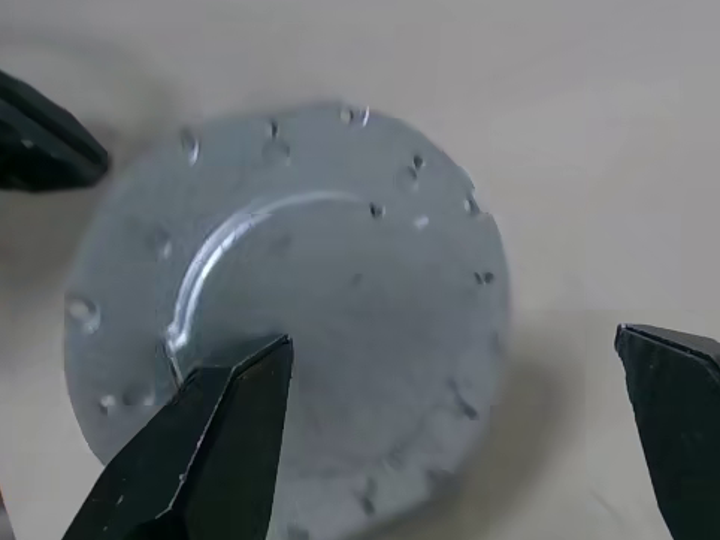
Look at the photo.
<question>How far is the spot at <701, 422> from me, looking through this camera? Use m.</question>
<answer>Roughly 0.075 m from the viewpoint.</answer>
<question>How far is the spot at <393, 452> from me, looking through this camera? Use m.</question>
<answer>Roughly 0.114 m from the viewpoint.</answer>
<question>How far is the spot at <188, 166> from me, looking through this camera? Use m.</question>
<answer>Roughly 0.118 m from the viewpoint.</answer>
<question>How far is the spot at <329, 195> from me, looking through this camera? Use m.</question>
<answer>Roughly 0.120 m from the viewpoint.</answer>
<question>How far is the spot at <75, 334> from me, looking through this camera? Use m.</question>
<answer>Roughly 0.107 m from the viewpoint.</answer>
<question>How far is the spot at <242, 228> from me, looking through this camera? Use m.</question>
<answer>Roughly 0.116 m from the viewpoint.</answer>
